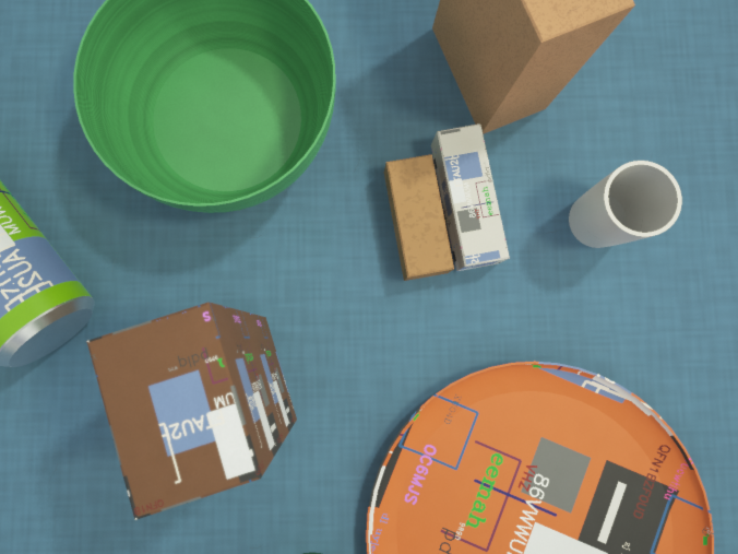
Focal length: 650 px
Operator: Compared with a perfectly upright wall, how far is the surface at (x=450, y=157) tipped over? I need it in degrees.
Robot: 89
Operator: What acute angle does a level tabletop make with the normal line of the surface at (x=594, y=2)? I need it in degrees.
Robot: 90
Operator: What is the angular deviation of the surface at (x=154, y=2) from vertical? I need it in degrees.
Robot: 9
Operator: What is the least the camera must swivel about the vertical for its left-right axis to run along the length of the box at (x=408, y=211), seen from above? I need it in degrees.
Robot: 80
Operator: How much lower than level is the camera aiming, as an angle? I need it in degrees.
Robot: 84
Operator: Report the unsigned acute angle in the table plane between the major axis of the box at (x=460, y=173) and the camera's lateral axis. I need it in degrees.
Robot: 79
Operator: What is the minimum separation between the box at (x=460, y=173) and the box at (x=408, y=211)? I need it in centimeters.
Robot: 0.4
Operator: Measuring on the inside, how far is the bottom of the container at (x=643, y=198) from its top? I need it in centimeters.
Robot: 5.1
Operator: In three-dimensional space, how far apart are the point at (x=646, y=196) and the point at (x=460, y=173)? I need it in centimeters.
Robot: 9.4
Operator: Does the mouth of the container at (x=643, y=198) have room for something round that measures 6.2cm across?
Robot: No.
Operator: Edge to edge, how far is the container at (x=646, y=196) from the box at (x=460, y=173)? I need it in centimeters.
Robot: 4.1
